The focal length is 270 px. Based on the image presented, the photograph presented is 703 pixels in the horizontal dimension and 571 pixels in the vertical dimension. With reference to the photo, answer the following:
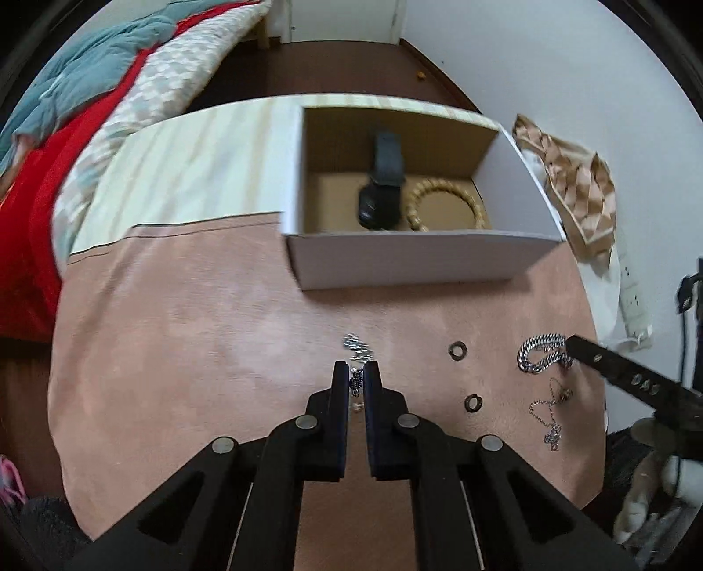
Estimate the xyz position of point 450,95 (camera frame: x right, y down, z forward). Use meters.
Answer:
(0.525, -1.099, 1.090)

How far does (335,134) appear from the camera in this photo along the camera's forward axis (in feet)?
0.59

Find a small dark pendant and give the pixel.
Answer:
(357,383)

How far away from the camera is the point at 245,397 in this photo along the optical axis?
0.15 m

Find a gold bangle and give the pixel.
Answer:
[444, 204]

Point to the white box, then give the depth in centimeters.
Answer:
(408,259), 14.7 centimeters

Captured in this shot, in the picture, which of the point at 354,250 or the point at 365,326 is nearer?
the point at 354,250

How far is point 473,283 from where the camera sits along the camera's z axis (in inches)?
7.63

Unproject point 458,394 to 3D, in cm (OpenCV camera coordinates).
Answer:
(7.1, 6.5, 16.4)

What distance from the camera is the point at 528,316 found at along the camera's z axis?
190mm

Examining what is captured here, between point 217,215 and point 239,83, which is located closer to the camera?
point 217,215

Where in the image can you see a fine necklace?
(551,417)

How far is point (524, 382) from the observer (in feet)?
0.56

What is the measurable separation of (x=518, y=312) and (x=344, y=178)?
0.603ft

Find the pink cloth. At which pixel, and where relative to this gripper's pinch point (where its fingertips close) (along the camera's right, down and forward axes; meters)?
(197, 333), offset (-0.105, -0.011, 0.029)

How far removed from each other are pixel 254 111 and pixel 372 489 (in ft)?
1.25

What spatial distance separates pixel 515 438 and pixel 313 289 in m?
0.19

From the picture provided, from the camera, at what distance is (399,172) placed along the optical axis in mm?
163

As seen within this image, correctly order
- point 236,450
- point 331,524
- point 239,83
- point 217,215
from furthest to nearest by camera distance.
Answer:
1. point 239,83
2. point 217,215
3. point 331,524
4. point 236,450

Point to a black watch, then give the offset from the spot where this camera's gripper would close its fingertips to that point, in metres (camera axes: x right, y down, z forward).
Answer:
(381,185), offset (0.018, -0.108, 0.033)

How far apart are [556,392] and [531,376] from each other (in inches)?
1.43

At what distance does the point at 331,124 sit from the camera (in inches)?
6.72

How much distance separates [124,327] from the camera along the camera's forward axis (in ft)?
0.50
